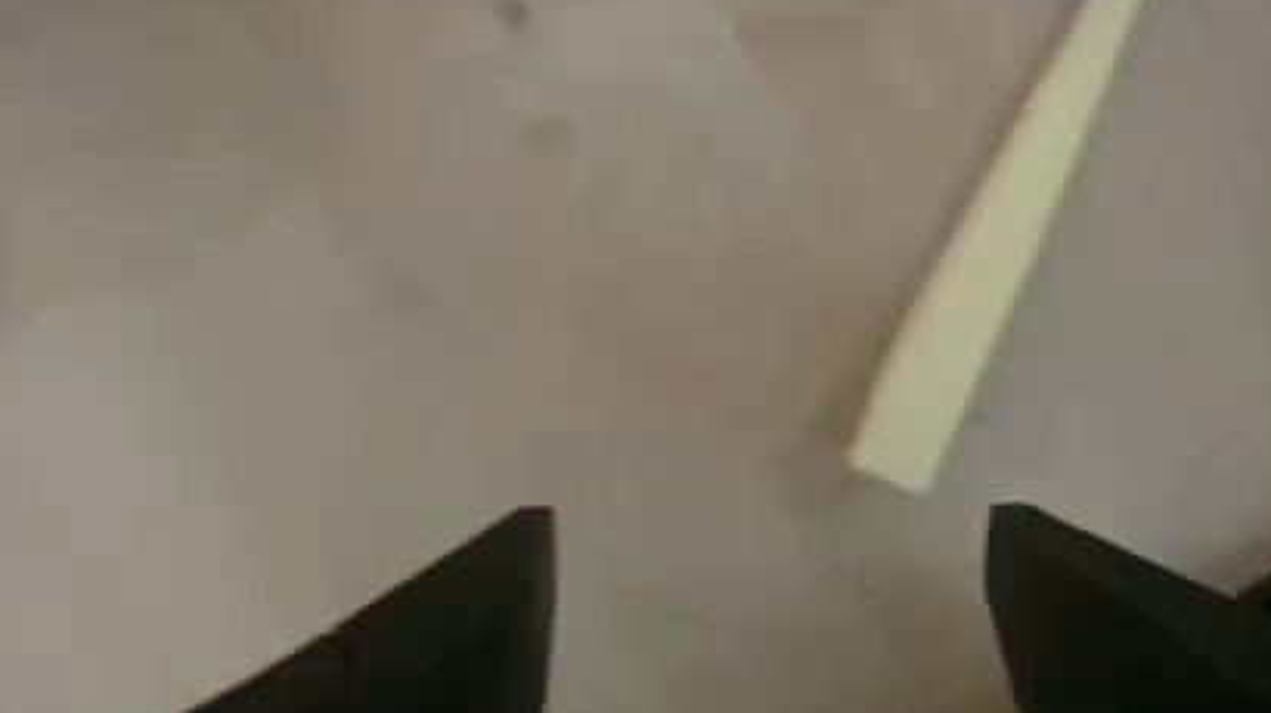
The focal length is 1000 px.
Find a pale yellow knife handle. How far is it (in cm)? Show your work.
Position in the image: (919, 404)
Endpoints: (967, 208), (1041, 242)
Size in pixels = √((1041 - 967)² + (242 - 208)²) = 81 px
Physical size ≈ 1.7 cm
Depth = focal length · physical size / size in pixels = 1000 · 1.7 / 81 = 21.0 cm
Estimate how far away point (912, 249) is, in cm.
21.9
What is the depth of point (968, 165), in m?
0.21
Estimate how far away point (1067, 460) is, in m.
0.22
